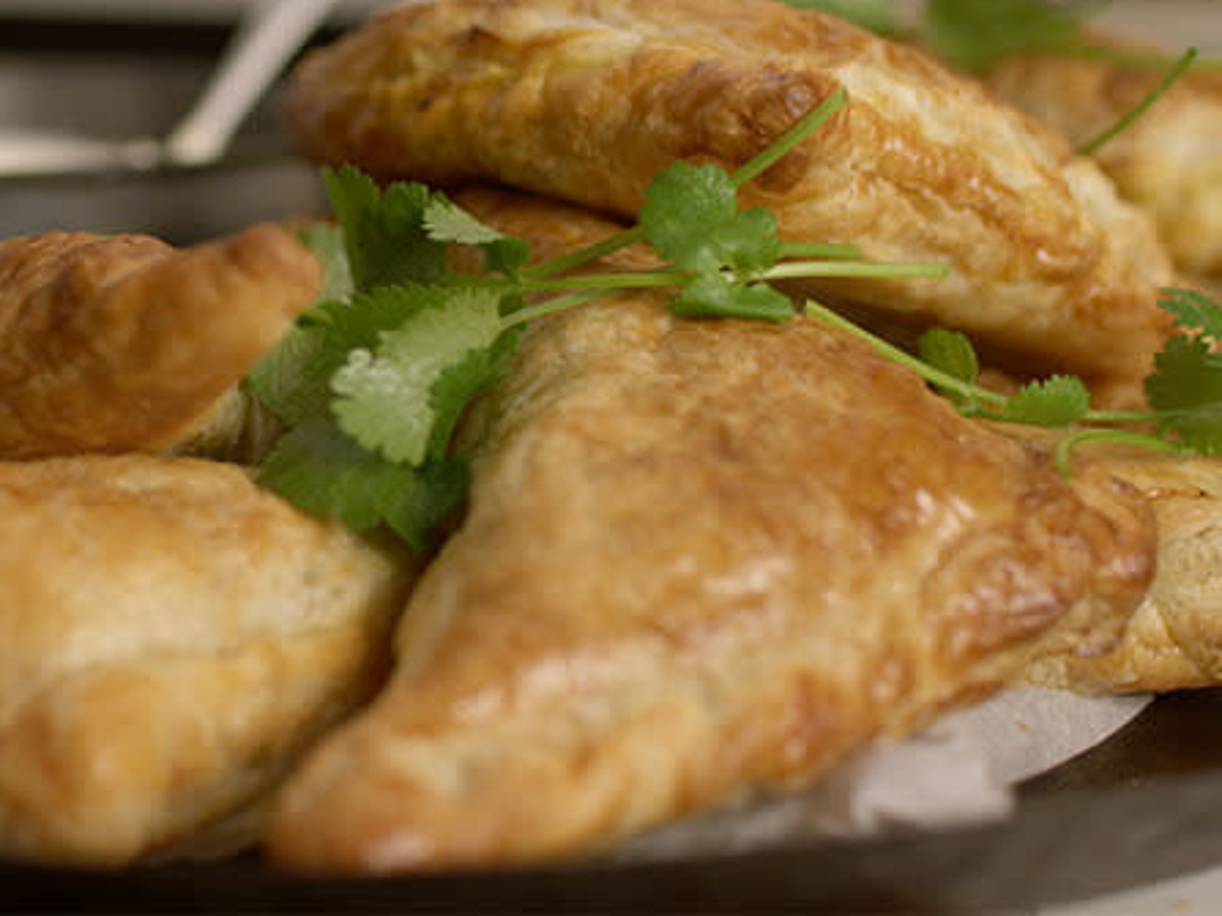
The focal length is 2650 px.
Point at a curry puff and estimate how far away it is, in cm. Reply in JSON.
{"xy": [734, 99], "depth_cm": 34.1}
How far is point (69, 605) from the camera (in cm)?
29.6
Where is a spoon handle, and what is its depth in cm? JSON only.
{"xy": [272, 36], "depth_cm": 65.1}
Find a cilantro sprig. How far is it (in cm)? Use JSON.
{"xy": [471, 324], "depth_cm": 32.6}
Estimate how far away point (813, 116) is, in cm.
33.7
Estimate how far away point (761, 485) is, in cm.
30.3
